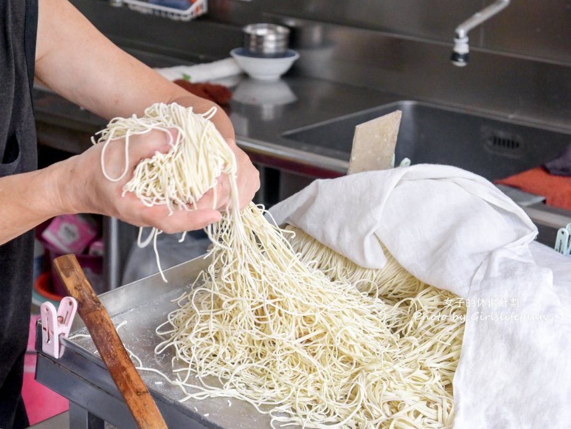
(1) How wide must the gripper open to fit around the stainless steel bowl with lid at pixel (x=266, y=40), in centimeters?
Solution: 8.9 centimeters
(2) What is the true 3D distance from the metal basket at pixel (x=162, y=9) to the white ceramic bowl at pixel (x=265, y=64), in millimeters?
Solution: 286 millimeters
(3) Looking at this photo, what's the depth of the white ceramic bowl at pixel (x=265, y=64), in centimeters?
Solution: 265.6 centimeters
